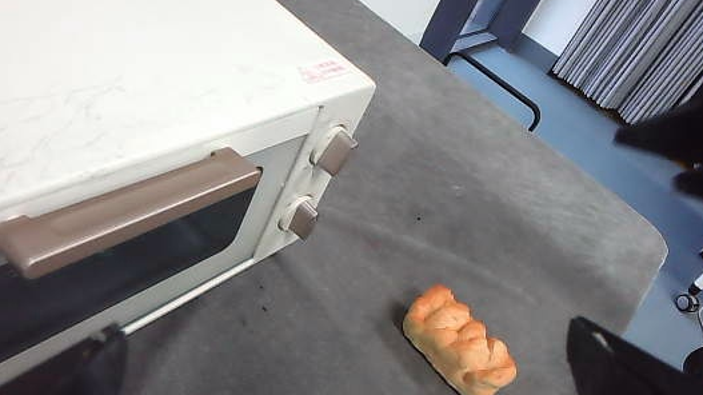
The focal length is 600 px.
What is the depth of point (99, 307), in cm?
38.2
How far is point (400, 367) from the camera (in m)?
0.532
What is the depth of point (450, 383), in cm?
53.0
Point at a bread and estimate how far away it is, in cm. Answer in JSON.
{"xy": [476, 364], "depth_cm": 50.9}
